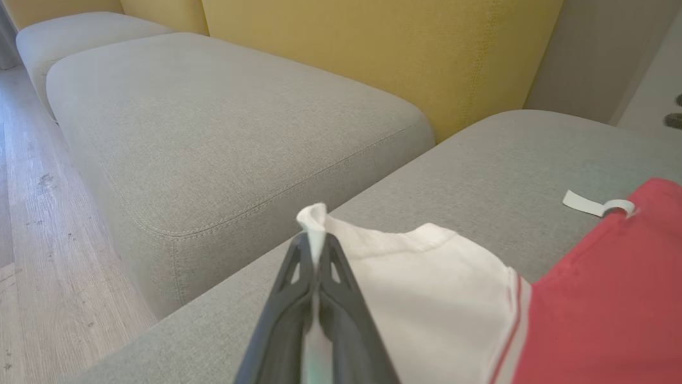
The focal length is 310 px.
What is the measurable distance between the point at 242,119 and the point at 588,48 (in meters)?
0.724

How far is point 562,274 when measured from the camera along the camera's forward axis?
240 millimetres

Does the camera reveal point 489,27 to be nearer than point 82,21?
Yes

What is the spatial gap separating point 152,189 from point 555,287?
1.432 ft

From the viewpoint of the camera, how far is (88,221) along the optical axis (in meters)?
0.830

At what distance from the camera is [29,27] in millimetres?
1460

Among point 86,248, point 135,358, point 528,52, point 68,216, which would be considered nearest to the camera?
point 135,358

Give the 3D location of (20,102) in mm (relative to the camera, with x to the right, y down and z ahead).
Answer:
(-1807, -520, 1589)

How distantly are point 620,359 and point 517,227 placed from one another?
12.5cm

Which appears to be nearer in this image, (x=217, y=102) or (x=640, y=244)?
(x=640, y=244)

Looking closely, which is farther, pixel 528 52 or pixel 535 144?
pixel 528 52

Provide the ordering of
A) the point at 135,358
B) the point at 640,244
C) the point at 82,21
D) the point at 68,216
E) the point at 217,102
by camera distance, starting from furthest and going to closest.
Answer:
1. the point at 82,21
2. the point at 68,216
3. the point at 217,102
4. the point at 640,244
5. the point at 135,358

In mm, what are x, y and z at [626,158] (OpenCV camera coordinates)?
(357, -42, 411)

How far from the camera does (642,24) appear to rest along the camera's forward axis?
2.042 ft

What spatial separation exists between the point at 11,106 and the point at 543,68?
2.422 metres

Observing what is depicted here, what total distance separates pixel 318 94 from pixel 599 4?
0.579 metres

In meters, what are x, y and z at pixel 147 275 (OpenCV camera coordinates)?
(-0.243, 0.104, 0.364)

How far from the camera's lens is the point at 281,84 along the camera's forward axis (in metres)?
0.647

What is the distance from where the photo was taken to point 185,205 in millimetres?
367

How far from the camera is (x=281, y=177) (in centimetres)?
42.4

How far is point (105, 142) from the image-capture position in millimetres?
489

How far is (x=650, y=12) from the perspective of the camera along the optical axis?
23.92 inches

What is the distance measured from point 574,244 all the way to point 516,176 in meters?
0.112
